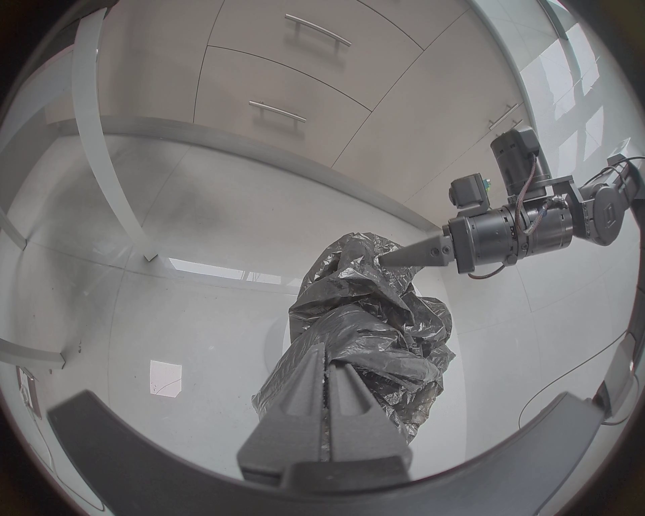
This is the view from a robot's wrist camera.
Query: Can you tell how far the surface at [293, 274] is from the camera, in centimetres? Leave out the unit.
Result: 43.8
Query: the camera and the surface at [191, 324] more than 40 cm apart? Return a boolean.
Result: false
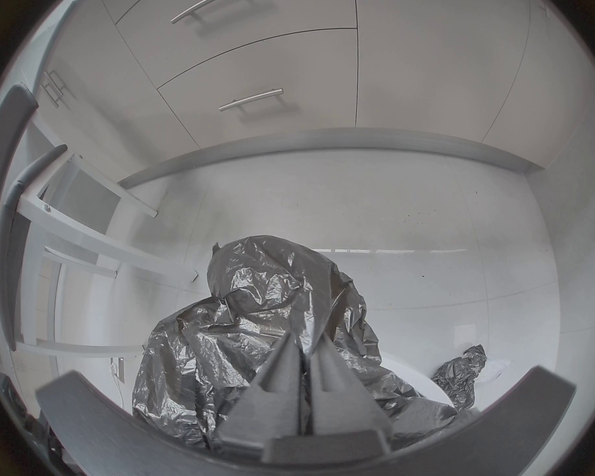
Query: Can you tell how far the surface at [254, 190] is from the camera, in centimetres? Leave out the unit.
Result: 47.9
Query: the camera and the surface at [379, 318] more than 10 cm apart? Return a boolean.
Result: true
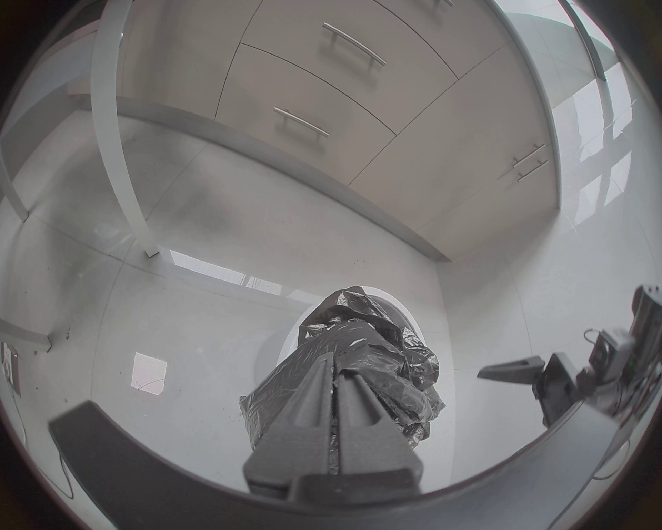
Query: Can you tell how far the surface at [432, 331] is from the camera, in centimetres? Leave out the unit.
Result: 73.2
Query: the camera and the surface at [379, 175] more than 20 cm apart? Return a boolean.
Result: true
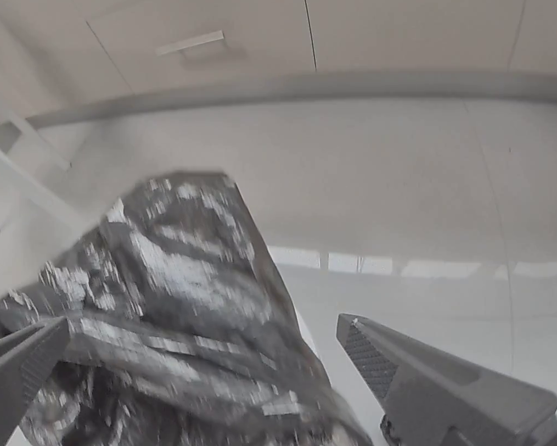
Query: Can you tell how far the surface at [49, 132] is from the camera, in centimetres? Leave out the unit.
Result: 82.5
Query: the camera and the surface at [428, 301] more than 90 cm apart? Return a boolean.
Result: false
